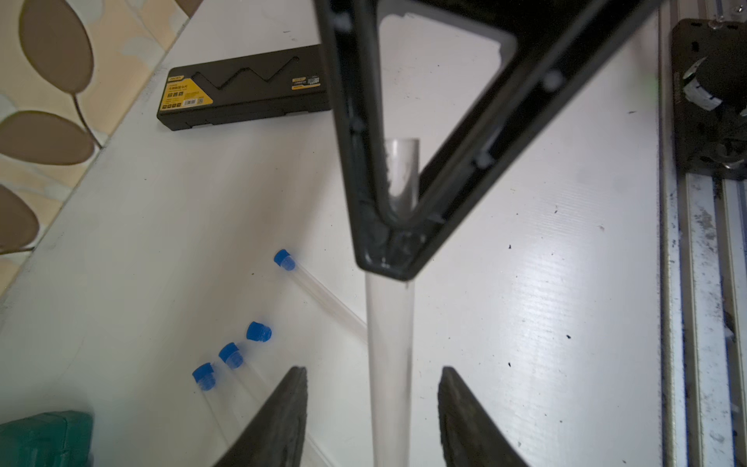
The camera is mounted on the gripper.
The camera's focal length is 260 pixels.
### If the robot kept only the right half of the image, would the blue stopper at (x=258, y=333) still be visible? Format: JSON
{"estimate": "no"}

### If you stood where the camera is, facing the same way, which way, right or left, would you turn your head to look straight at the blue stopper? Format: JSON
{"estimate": "left"}

